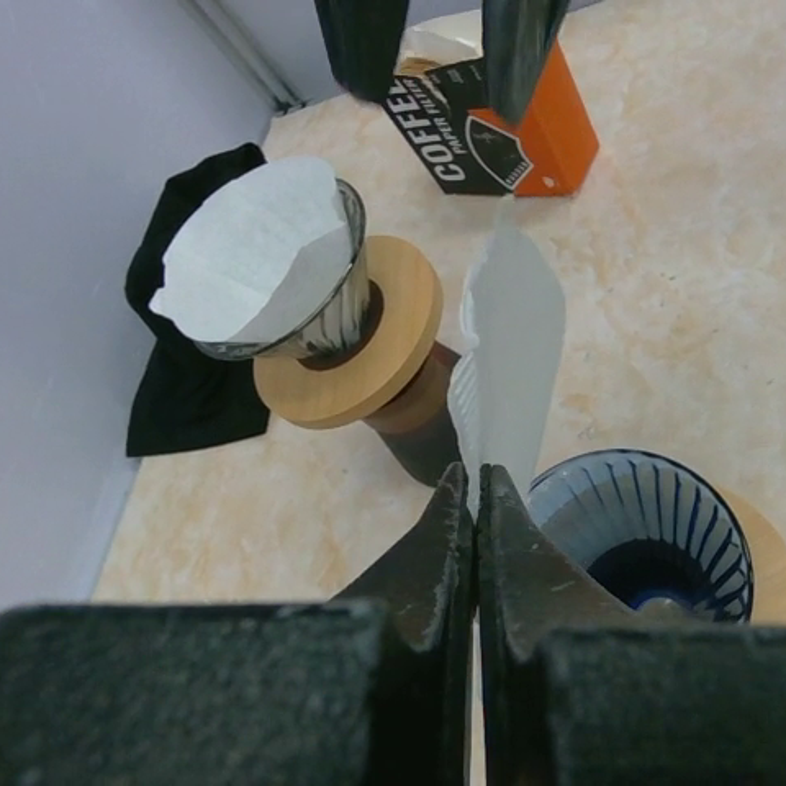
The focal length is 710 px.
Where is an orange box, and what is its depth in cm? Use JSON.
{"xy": [488, 156], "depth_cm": 55.6}
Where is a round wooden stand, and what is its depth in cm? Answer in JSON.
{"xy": [377, 385], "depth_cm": 35.6}
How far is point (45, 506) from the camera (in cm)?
60.8
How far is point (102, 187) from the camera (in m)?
0.687
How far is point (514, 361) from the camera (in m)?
0.148
